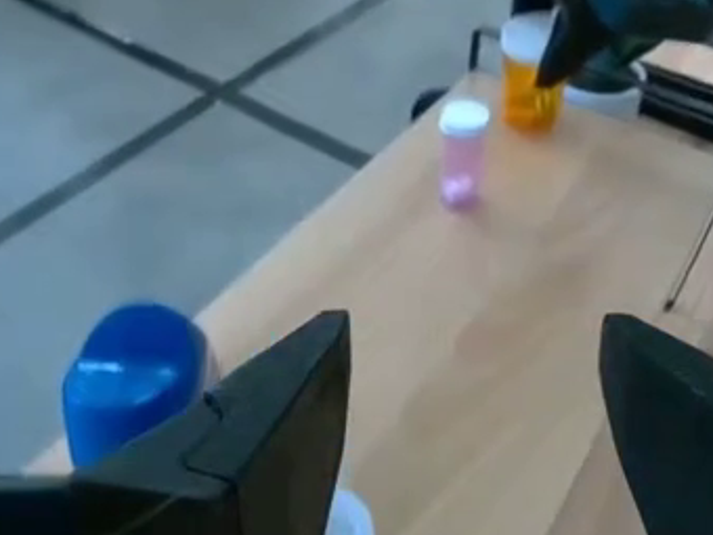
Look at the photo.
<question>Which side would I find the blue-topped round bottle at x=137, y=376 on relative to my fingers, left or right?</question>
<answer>left</answer>
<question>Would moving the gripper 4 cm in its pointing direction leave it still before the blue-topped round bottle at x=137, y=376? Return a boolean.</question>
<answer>True</answer>
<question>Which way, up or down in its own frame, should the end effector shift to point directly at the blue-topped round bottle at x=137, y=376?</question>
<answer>Down</answer>
